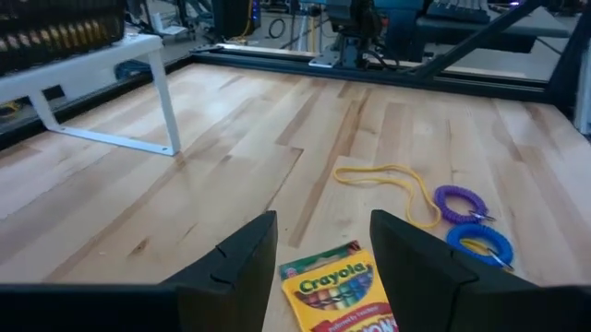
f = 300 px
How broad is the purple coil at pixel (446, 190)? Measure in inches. 1.8
